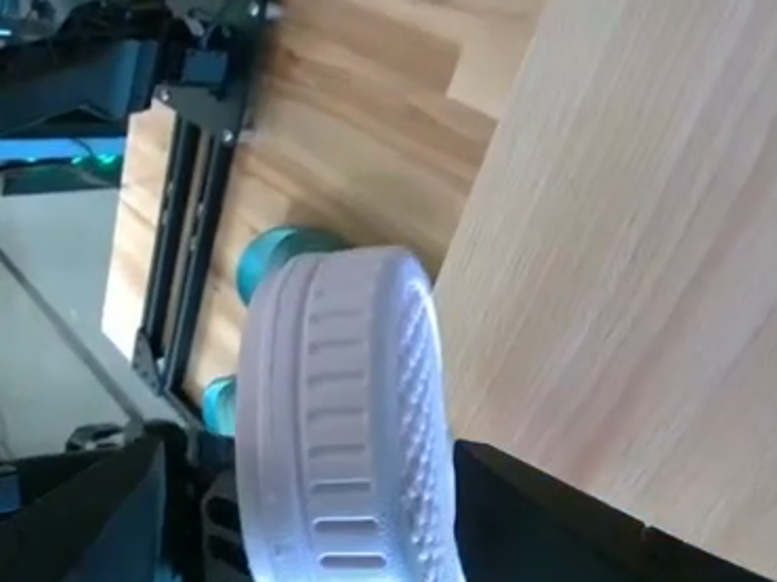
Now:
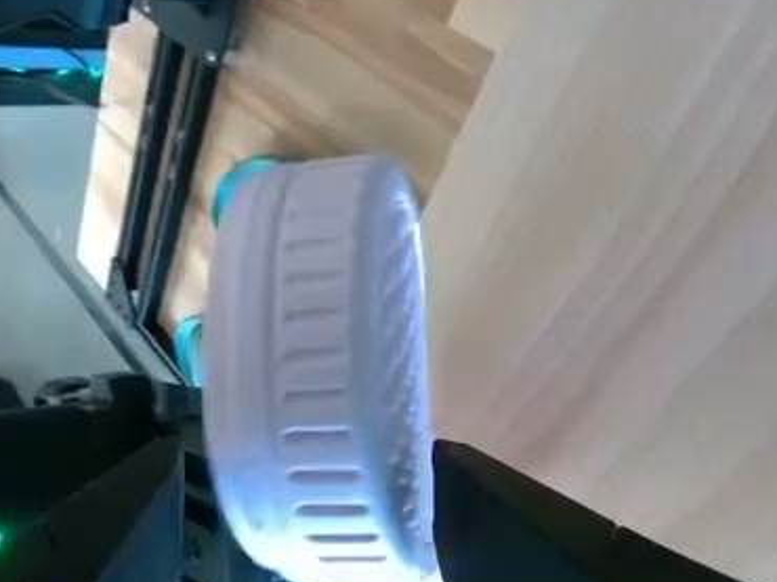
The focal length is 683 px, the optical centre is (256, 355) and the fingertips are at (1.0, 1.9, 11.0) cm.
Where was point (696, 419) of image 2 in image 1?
[724, 428]
